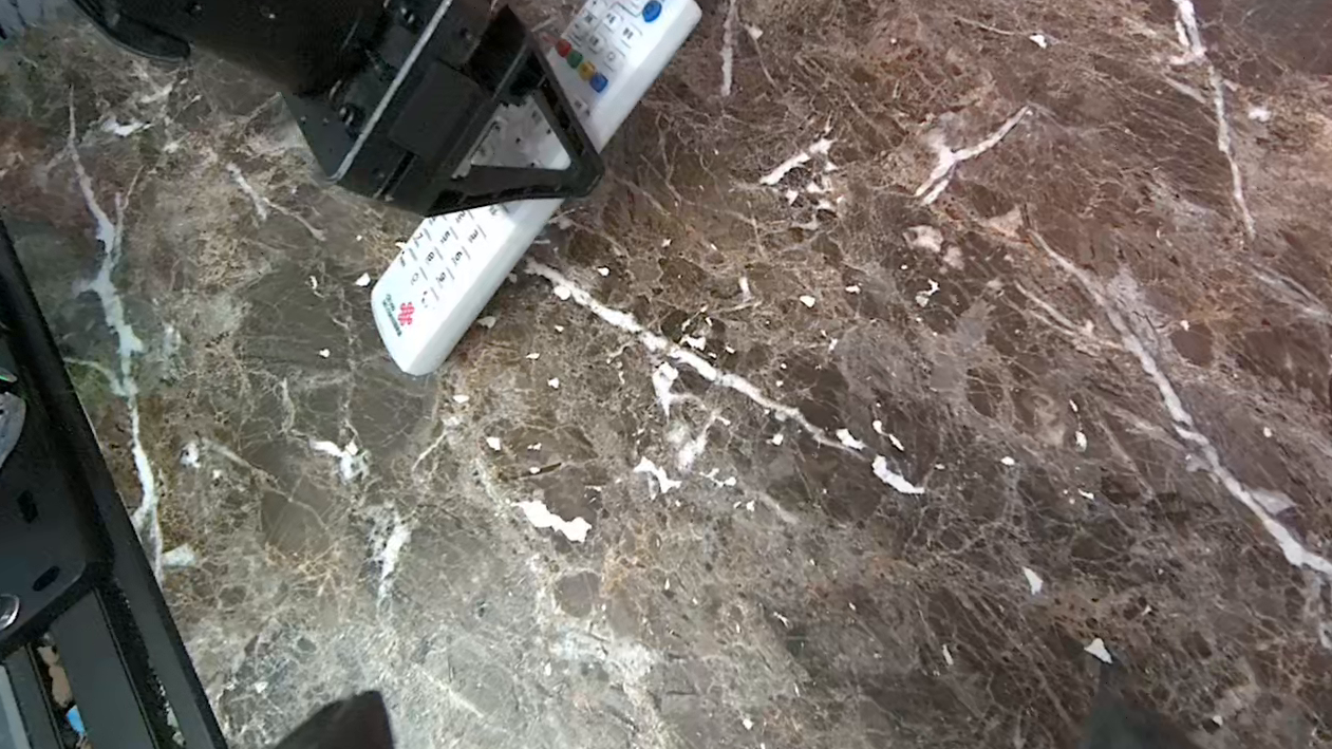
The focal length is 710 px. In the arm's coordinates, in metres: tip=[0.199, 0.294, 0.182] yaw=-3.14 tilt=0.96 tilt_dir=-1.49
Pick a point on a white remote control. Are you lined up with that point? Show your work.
White remote control: at (634, 23)
Going straight down, the gripper lands at: (776, 737)
Error right in the picture ≈ -0.042 m
Error up in the picture ≈ 0.227 m
Picture right, in the arm's axes = (cos(yaw), sin(yaw)) = (cos(-3.14), sin(-3.14)) = (-1.000, -0.002)
Picture up, in the arm's axes = (-sin(yaw), cos(yaw)) = (0.002, -1.000)
Move = error right · picture right + error up · picture up = -0.042 · (-1.000, -0.002) + 0.227 · (0.002, -1.000) = (0.042, -0.227) m
Target = tip + move = (0.199, 0.294) + (0.042, -0.227) = (0.241, 0.067) m
Distance to move = √(0.042² + (-0.227)²) = 0.231 m
Lined up (within 0.02 m)? 0.231 ≥ 0.02, so no
